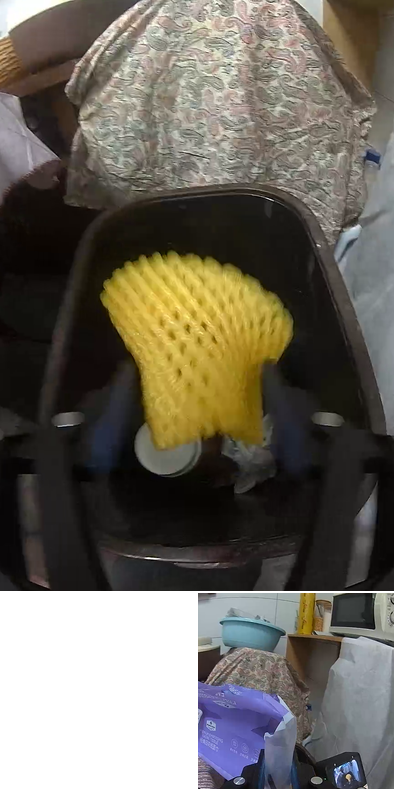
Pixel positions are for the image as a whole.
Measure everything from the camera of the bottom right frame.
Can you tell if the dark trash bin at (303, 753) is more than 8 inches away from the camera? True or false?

True

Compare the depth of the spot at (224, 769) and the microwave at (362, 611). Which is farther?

The microwave at (362, 611)

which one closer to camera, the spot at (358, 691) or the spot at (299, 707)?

The spot at (358, 691)

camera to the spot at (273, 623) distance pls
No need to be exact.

39 inches

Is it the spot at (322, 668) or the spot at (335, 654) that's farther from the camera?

The spot at (322, 668)

